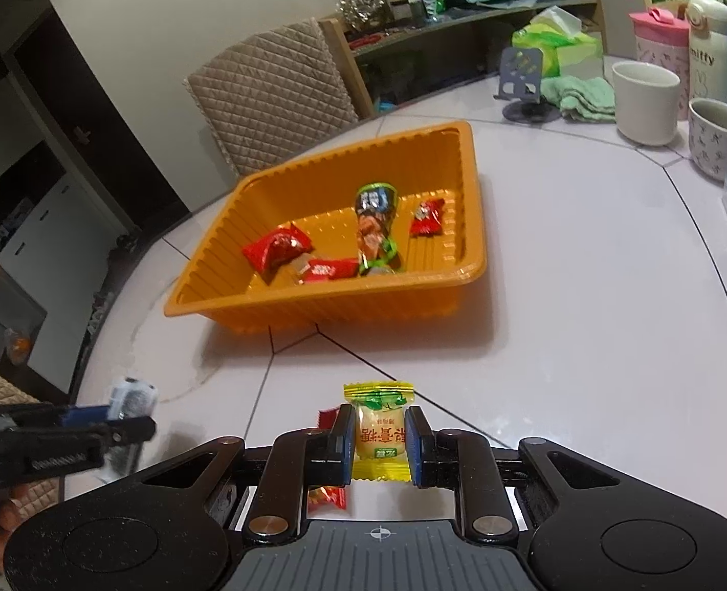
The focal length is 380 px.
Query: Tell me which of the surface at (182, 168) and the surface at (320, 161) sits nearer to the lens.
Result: Looks like the surface at (320, 161).
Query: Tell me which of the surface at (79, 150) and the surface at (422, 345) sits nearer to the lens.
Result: Looks like the surface at (422, 345).
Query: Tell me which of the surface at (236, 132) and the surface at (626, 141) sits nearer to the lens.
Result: Looks like the surface at (626, 141).
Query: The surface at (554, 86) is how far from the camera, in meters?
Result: Roughly 0.42 m.
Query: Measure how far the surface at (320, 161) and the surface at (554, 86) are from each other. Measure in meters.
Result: Straight line: 0.34 m.
